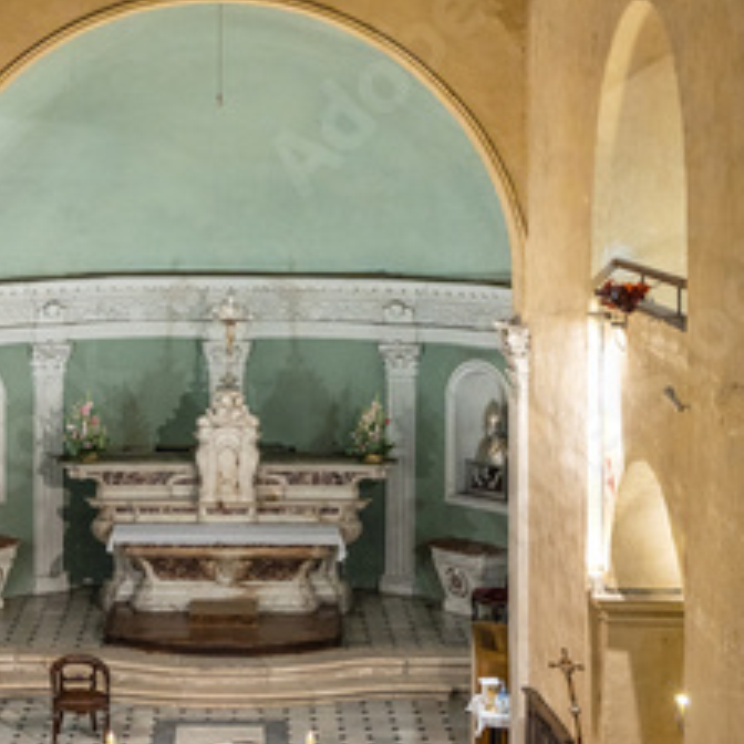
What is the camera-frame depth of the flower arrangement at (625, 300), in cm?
1318.8
